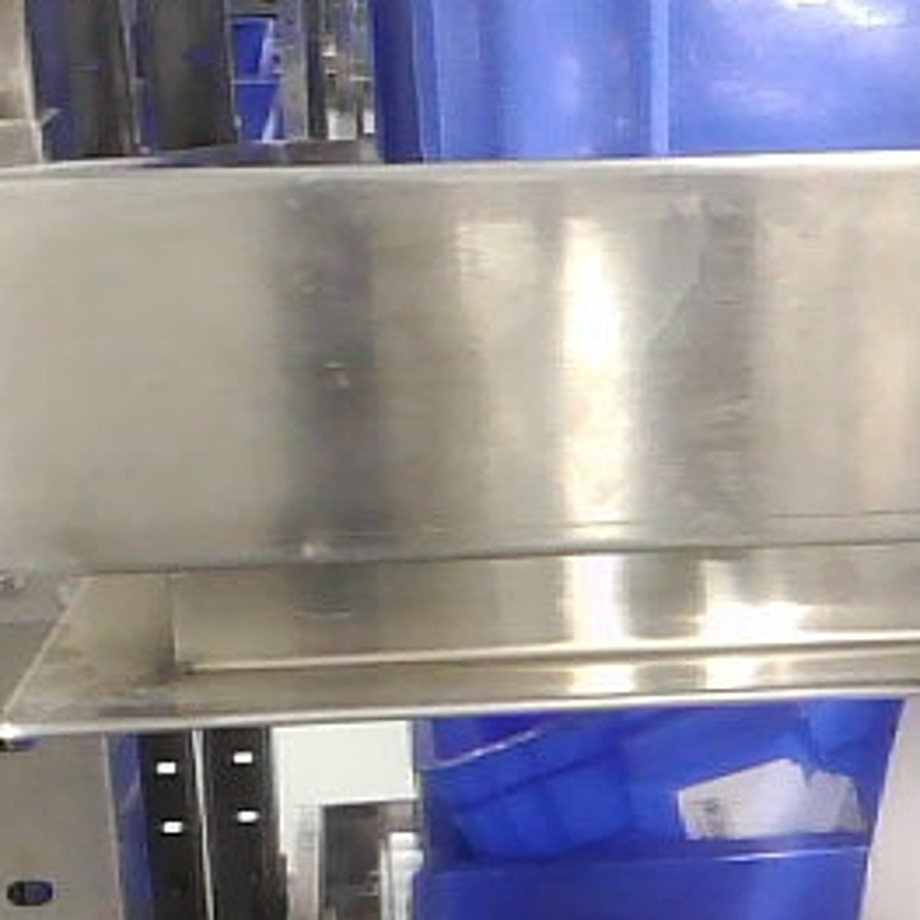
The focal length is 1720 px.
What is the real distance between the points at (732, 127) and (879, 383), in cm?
5.3
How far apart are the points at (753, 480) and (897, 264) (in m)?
0.045
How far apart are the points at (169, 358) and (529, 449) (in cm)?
6.5
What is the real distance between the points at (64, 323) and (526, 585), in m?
0.105
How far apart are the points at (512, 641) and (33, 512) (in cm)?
9.9
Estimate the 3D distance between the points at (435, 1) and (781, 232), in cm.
8.3
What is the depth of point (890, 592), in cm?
34.9
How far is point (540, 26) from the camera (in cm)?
30.3
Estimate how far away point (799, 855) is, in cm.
93.6
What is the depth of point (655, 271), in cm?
30.1
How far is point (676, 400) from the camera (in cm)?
30.6
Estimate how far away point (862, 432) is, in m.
0.309
